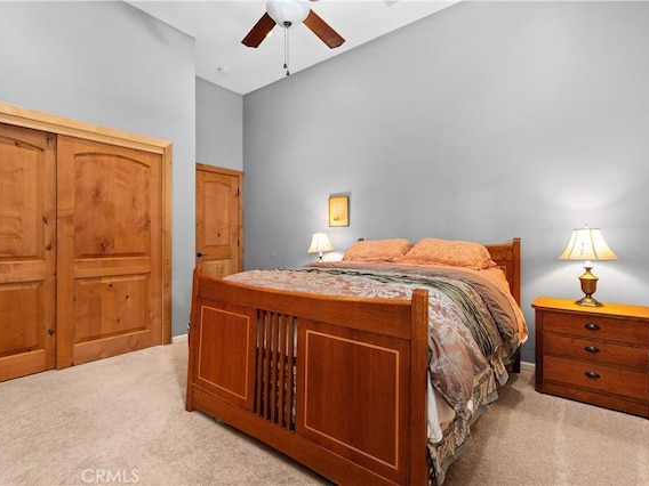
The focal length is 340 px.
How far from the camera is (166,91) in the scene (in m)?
3.53

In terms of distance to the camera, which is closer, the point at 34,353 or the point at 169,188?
the point at 34,353

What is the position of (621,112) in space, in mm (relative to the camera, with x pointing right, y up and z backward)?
(2150, 949, -2558)

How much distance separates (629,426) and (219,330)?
7.82 ft

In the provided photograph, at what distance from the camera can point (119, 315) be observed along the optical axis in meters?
3.20

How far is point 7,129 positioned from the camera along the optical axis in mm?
2550

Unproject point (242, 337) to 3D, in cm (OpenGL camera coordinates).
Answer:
(-43, -49, -178)

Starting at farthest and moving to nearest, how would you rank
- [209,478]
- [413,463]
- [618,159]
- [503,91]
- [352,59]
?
1. [352,59]
2. [503,91]
3. [618,159]
4. [209,478]
5. [413,463]

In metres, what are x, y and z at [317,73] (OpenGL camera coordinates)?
(-0.10, 2.16, -4.37)

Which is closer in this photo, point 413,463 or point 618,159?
point 413,463

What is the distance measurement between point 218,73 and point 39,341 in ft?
12.0

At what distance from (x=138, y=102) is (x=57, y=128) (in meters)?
0.78

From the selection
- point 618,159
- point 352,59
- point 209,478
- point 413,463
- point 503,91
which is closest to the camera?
point 413,463

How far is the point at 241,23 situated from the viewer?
352cm

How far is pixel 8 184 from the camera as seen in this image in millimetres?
2560

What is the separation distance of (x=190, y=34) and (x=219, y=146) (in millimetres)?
1481

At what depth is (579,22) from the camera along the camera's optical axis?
2.71m

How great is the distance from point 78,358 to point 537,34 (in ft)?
15.6

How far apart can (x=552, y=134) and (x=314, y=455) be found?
292 cm

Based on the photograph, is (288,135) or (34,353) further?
(288,135)

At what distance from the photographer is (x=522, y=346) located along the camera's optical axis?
9.73 feet

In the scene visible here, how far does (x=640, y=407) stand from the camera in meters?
2.10

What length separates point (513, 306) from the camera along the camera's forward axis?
2376 mm
